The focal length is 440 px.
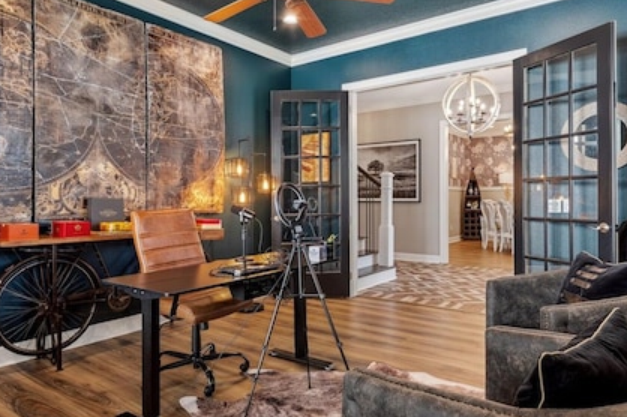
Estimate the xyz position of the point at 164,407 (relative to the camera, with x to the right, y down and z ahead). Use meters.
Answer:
(-0.80, 1.07, 2.42)

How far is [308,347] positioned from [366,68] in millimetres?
3162

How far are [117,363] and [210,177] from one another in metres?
2.01

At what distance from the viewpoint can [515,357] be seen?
157 cm

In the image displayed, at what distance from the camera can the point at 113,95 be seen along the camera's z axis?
3669 millimetres

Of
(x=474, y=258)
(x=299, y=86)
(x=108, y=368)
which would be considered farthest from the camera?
(x=474, y=258)

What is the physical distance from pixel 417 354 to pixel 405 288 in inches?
90.9

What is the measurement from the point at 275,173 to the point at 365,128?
13.0ft

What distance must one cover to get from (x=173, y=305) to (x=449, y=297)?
129 inches

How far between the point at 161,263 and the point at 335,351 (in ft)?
4.49

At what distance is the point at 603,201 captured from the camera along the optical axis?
10.2 feet

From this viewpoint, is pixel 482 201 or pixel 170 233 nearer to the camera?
pixel 170 233

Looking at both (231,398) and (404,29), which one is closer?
(231,398)

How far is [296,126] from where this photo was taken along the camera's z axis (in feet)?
16.5

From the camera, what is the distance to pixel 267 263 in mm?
2750

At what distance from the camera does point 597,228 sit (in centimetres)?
313

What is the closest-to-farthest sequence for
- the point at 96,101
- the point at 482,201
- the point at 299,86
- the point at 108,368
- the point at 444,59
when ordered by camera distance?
the point at 108,368 < the point at 96,101 < the point at 444,59 < the point at 299,86 < the point at 482,201

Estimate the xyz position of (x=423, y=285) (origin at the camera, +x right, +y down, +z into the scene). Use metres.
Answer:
(1.38, 0.96, 5.56)

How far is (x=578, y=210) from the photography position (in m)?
3.39

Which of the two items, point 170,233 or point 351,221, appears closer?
point 170,233

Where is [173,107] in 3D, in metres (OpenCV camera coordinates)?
(-1.30, -0.95, 4.13)

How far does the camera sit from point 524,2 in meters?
3.87

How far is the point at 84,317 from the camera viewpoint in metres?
3.37
